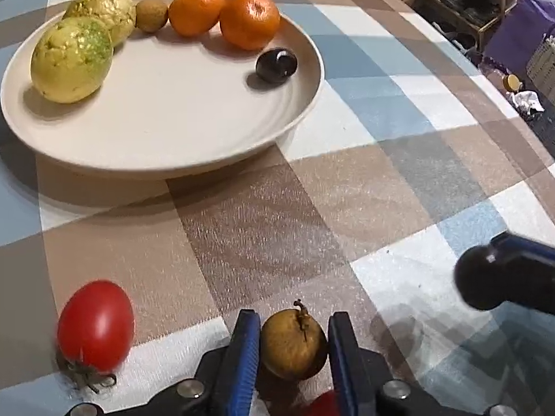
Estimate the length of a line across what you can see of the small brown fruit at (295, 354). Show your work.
True size ≈ 2.6 cm
Opposite edges: (273, 313), (309, 378)
Size in the image = sqrt((309 - 273)^2 + (378 - 313)^2) = 74 px
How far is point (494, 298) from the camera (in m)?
0.113
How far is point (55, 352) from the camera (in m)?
0.112
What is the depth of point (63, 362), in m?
0.111
